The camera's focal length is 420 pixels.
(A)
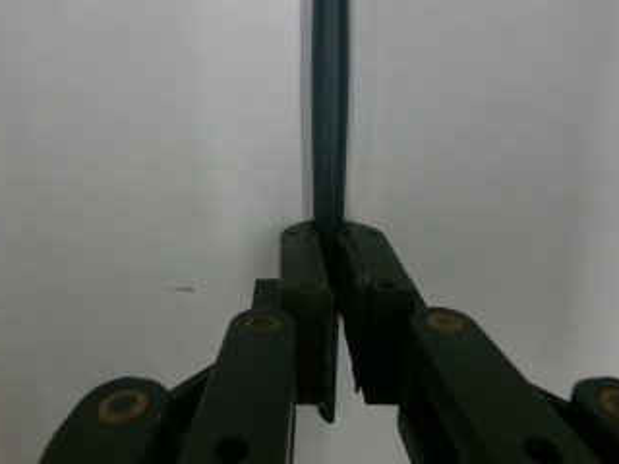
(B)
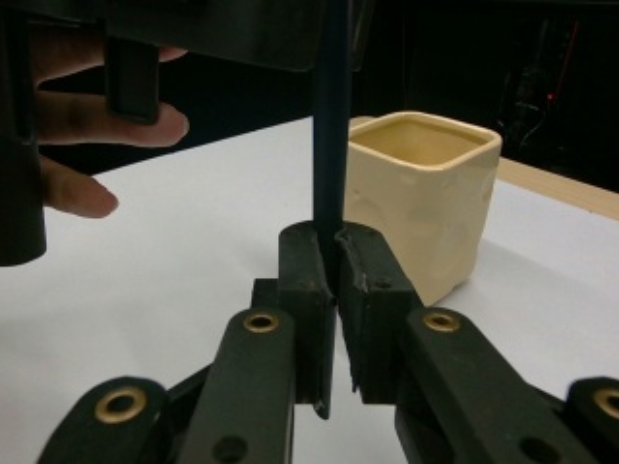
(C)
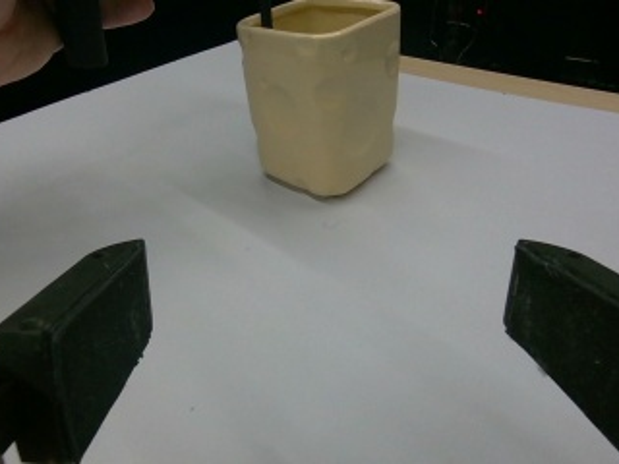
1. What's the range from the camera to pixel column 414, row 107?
Seen from the camera, pixel column 414, row 107 lies at a depth of 39.8 cm.
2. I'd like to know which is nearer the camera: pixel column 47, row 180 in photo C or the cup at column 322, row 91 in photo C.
Pixel column 47, row 180 in photo C and the cup at column 322, row 91 in photo C differ in depth, and the closer of them is the cup at column 322, row 91 in photo C.
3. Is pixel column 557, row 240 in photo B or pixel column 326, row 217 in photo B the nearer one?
Between pixel column 326, row 217 in photo B and pixel column 557, row 240 in photo B, the nearer to the camera turns out to be pixel column 326, row 217 in photo B.
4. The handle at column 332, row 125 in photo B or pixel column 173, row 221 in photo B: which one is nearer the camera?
Between the handle at column 332, row 125 in photo B and pixel column 173, row 221 in photo B, the one that comes first in depth is the handle at column 332, row 125 in photo B.
